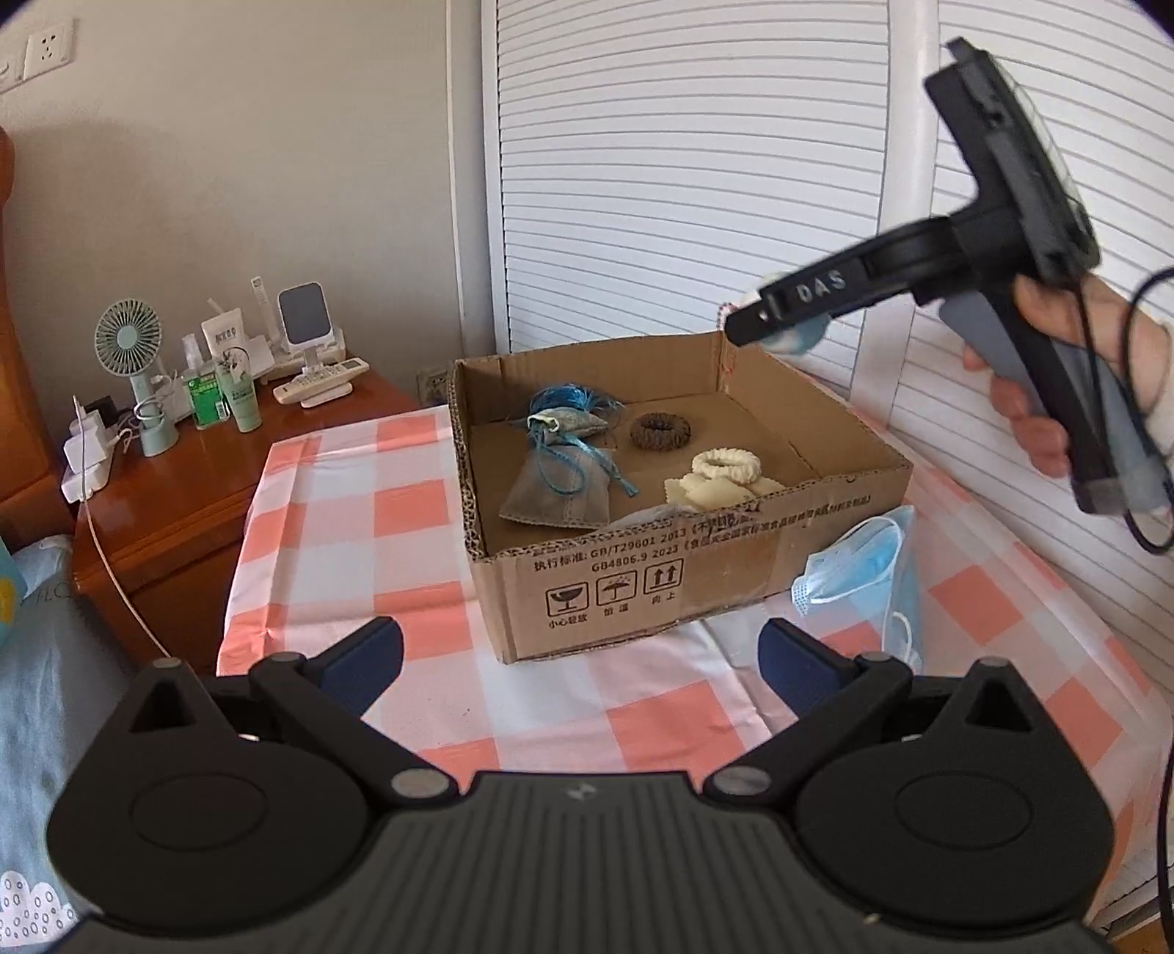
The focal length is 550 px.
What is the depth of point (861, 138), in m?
0.410
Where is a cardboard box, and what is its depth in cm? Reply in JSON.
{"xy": [552, 591], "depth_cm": 24.7}
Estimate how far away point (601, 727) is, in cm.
24.5
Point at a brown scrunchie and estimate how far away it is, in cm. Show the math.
Location: (654, 432)
Edge pixels: (629, 431), (690, 431)
Apparent span = 690 − 629 = 61 px
True span ≈ 4.7 cm
Distance = focal length × true span / apparent span = 550 × 4.7 / 61 = 42.4 cm
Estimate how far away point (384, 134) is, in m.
0.761
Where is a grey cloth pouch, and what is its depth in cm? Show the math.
Location: (560, 488)
Edge pixels: (515, 482), (608, 488)
Apparent span = √((608 − 515)² + (488 − 482)²) = 93 px
True span ≈ 6.0 cm
Distance = focal length × true span / apparent span = 550 × 6.0 / 93 = 35.5 cm
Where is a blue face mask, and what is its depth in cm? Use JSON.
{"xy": [870, 568], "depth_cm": 27.8}
